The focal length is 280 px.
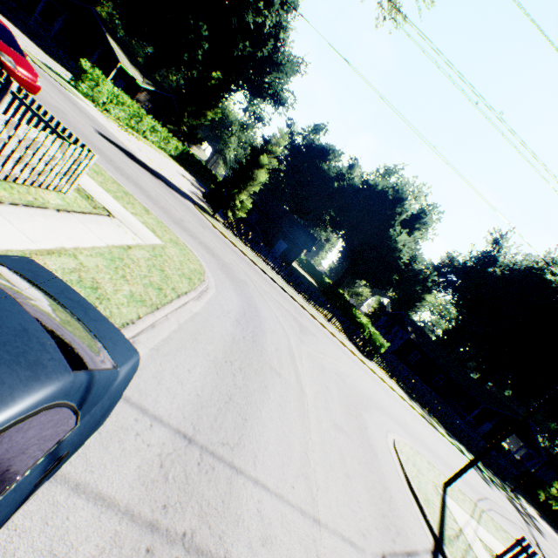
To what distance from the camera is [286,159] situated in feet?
185

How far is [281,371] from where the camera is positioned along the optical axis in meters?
8.33

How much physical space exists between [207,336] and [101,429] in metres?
3.53

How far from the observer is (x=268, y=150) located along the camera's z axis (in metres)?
22.5

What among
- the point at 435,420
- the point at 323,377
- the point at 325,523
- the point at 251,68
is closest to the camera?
the point at 325,523

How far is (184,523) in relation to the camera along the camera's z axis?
10.1 ft

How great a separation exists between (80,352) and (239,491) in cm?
322

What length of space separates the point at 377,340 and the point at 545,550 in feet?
48.7

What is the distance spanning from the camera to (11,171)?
18.2ft

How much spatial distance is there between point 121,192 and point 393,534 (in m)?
12.7

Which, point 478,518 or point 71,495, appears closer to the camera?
point 71,495

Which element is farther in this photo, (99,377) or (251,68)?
(251,68)

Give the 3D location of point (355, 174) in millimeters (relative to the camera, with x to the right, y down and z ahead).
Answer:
(12681, -17318, 46375)

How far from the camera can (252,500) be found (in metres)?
3.97

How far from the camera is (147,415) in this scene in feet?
12.5

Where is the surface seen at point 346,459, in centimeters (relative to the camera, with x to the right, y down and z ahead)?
(169, 453, 699)

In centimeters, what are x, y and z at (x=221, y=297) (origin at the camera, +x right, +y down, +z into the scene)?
(-195, 64, 955)

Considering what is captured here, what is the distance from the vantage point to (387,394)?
18188 millimetres

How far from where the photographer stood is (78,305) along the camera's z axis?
275 centimetres

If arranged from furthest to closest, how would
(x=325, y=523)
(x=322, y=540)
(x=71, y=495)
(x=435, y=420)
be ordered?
1. (x=435, y=420)
2. (x=325, y=523)
3. (x=322, y=540)
4. (x=71, y=495)

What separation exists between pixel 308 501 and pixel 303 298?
1953 cm

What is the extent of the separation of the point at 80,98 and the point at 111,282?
23.6 metres

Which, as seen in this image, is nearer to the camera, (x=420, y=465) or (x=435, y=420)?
(x=420, y=465)
